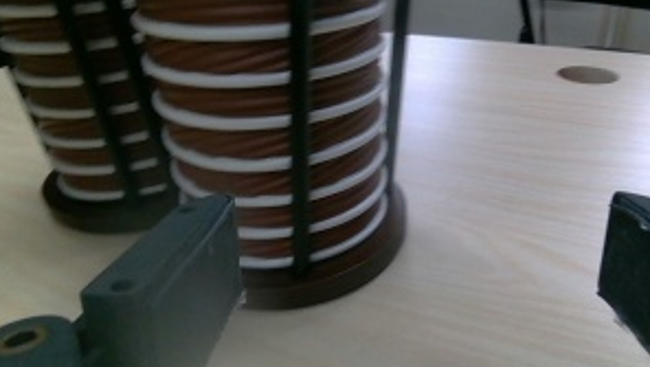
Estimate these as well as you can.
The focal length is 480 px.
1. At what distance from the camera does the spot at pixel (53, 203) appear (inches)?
Somewhere near 10.0 inches.
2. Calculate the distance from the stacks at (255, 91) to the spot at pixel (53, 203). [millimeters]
Looks like 155 millimeters.
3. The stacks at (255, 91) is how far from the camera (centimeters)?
I'd say 15.3 centimeters.
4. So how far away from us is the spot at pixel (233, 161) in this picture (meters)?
I'd estimate 0.166 meters.
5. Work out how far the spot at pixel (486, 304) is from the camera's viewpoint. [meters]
Its depth is about 0.178 meters.
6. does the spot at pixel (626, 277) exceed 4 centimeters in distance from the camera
Yep
